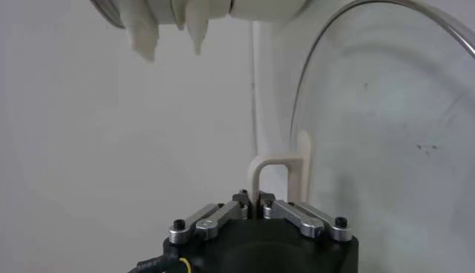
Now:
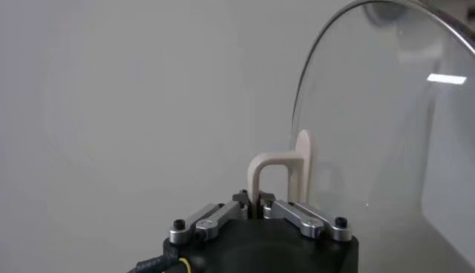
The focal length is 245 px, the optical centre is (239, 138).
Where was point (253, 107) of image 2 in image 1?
[83, 125]
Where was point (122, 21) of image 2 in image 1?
out of view
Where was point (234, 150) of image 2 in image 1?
[64, 174]
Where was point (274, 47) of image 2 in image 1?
[101, 62]
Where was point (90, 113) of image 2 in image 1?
out of view
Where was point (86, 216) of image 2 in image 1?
out of view
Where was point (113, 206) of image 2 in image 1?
out of view
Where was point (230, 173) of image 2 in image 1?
[62, 201]
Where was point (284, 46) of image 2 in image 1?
[112, 62]
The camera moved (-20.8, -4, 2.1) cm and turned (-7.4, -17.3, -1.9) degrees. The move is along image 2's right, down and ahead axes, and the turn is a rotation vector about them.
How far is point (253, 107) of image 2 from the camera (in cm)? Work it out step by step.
Same point in image 1: (83, 125)
Lens distortion: small
Without the rotation = (83, 125) rotated by (7.4, 17.3, 1.9) degrees = (172, 93)
Parallax in x = 172 - 253 = -81 px
Pixels from centre = 172 - 239 = -67 px
Depth = (focal length * move right - pixels from centre * move ahead) / parallax = (245 * (-20.8) - (-67) * 2.1) / (-81) = (-5096 - (-140.7)) / (-81) = -4955.3 / (-81) = 61.2 cm
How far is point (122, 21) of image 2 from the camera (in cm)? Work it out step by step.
Same point in image 1: out of view, so can't triangulate
Depth ≈ 58.4 cm
